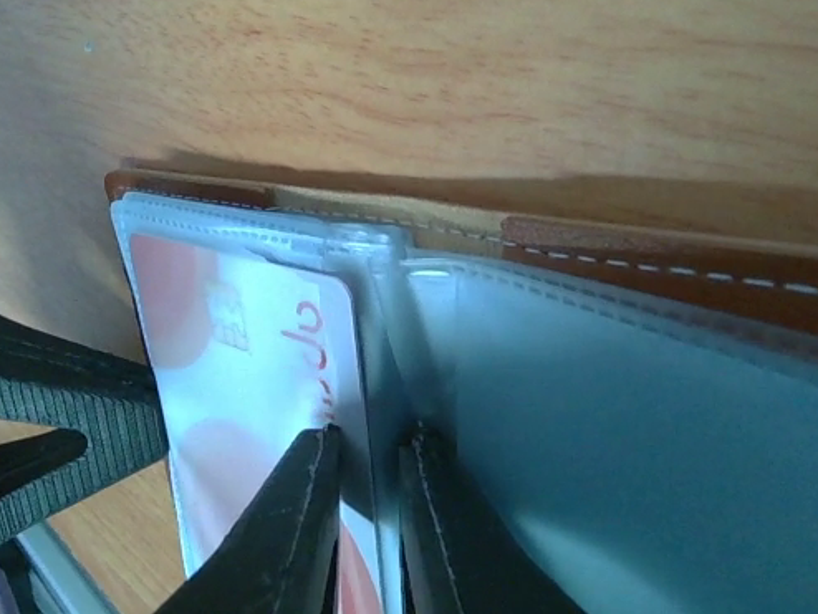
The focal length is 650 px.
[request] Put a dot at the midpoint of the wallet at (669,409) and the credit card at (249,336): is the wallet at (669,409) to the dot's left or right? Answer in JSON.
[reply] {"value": "right"}
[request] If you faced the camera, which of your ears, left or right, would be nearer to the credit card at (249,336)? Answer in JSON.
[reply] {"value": "right"}
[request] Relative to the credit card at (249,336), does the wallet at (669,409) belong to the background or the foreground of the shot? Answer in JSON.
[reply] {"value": "the foreground"}
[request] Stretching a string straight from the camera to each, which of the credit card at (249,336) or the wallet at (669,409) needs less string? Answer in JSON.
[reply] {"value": "the wallet"}
